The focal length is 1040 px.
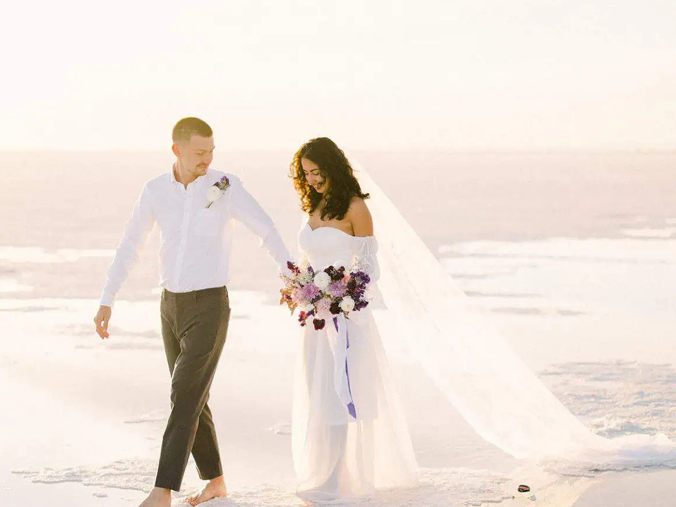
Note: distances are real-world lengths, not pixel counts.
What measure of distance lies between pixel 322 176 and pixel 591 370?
4809 millimetres

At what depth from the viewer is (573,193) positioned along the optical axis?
48.2 meters

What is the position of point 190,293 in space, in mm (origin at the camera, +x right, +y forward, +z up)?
(-852, 5986, -233)

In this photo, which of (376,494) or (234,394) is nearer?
(376,494)

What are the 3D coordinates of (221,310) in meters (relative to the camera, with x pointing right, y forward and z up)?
(-0.68, 6.06, -0.33)

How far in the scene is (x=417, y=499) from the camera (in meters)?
6.15

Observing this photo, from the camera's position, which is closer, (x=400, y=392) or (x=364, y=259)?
(x=364, y=259)

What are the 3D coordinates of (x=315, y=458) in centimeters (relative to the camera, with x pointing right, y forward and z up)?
(-13, 624, -123)

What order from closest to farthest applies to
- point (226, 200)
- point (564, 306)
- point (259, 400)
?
point (226, 200) < point (259, 400) < point (564, 306)

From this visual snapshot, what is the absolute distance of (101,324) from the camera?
603 cm

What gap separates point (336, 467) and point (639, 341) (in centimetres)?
658

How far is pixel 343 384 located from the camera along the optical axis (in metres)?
6.25

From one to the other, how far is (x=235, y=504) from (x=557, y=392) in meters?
3.92

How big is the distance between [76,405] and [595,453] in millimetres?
4378

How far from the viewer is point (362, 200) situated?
640cm

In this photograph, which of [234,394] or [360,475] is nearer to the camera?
[360,475]

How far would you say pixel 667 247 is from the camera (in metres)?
22.5

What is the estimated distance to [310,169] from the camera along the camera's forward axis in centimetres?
631

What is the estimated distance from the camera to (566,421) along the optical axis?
23.1ft

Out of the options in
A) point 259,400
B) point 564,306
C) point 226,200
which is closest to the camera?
point 226,200

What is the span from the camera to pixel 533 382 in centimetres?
713

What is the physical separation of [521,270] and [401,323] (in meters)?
11.8

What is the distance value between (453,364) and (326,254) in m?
1.36
